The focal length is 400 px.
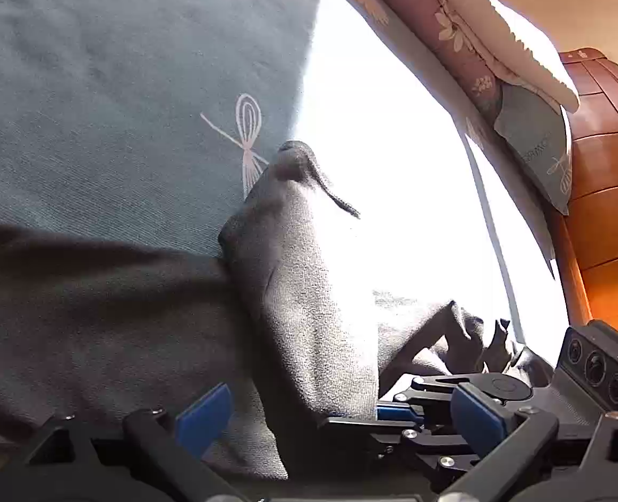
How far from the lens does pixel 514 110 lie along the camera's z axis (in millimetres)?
860

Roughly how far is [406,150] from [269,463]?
1.297 ft

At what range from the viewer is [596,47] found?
117.3cm

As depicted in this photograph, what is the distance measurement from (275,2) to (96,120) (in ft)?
0.989

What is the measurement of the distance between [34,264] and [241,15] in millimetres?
309

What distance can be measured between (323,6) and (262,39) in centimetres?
20.4

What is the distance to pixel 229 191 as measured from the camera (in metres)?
0.254

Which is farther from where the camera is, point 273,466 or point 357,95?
point 357,95

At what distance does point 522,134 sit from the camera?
85.7cm

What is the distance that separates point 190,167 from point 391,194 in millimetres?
225

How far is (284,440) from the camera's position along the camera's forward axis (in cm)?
20.2

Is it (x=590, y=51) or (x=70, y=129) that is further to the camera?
(x=590, y=51)

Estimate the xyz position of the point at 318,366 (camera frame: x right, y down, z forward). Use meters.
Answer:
(0.005, 0.061, 0.203)

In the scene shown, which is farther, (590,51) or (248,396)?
(590,51)

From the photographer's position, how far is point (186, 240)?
0.218 metres

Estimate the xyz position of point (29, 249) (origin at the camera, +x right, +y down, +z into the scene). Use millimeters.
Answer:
(-130, -5, 151)

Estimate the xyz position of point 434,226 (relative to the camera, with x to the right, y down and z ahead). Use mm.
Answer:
(145, -30, 447)

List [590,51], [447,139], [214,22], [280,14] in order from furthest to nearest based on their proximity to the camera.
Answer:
1. [590,51]
2. [447,139]
3. [280,14]
4. [214,22]

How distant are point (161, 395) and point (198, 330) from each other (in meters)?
0.040

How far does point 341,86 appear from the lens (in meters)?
0.418

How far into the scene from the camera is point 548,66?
814 millimetres

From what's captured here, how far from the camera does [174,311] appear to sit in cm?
19.2

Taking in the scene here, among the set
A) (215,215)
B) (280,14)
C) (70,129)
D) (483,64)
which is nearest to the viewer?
(70,129)
